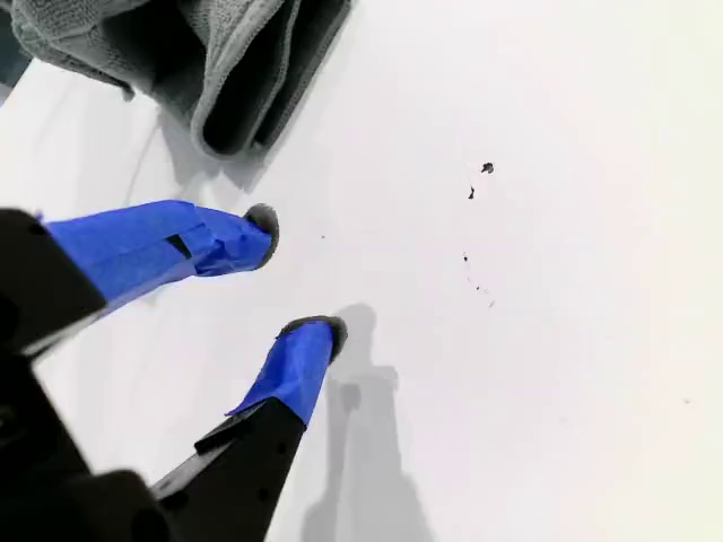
Question: I'm trying to figure out if the towel at (x=227, y=55) or point (x=572, y=268) is closer to the camera. Which?
Answer: point (x=572, y=268)

Question: Find the distance between the towel at (x=227, y=55) and point (x=575, y=123). A rough figure will do.
Answer: 11 centimeters or so.

Question: Next, the distance between point (x=306, y=298) and point (x=471, y=414). A rough figure will do.
Answer: Just about 7 centimeters.

Question: Estimate depth: point (x=637, y=379). A rough figure will do.
Answer: I'd estimate 10 centimeters.

